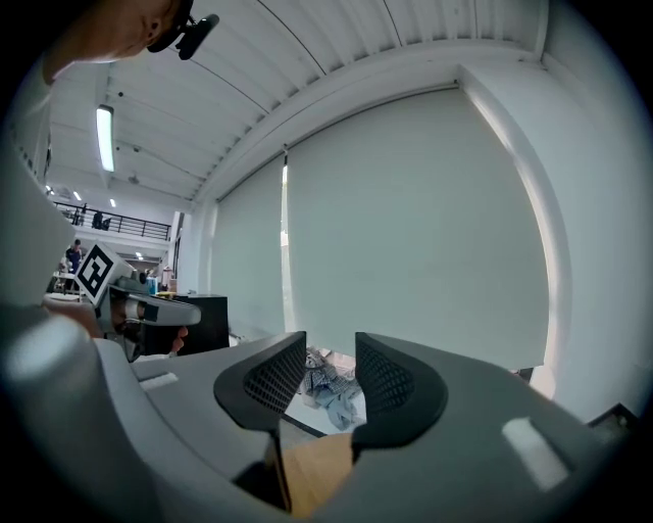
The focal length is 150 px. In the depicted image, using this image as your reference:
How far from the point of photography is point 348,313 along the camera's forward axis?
95.7cm

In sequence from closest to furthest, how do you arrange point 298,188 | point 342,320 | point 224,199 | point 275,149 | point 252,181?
point 342,320 → point 298,188 → point 275,149 → point 252,181 → point 224,199

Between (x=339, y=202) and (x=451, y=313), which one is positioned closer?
(x=451, y=313)

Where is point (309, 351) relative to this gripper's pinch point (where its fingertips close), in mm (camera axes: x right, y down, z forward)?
(-133, 634, 887)

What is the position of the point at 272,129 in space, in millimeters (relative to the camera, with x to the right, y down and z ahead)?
(-596, -1354, 1295)

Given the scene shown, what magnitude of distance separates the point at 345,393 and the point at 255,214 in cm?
182.4

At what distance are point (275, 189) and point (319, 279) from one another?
106.4cm

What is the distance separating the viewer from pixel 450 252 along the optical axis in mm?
674

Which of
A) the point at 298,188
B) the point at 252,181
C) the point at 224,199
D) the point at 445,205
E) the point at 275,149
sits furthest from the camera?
the point at 224,199

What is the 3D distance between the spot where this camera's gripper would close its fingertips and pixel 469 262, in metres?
0.878

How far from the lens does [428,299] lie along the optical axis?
0.713 metres

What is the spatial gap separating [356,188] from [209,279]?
8.422 feet

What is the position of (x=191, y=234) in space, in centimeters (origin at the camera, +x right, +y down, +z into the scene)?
(-281.2, -45.2, 248.7)

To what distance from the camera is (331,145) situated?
3.820ft

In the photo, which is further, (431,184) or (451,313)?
(431,184)

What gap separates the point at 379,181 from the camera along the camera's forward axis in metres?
0.924

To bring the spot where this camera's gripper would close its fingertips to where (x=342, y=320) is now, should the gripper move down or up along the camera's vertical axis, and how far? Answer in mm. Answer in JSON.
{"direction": "down", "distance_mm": 372}

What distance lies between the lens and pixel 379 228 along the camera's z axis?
902 millimetres

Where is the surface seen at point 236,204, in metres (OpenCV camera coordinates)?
(-1.317, -0.735, 1.918)

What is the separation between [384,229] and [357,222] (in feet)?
0.605

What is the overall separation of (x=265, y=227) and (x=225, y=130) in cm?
140.7

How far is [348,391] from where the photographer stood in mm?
736

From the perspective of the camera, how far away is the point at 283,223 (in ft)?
4.443

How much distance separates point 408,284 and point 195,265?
299.6 centimetres

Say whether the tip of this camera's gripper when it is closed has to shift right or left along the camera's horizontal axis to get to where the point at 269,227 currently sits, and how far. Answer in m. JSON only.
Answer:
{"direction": "left", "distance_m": 0.582}

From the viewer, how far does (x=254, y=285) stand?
1497 millimetres

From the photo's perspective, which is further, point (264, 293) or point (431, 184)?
point (264, 293)
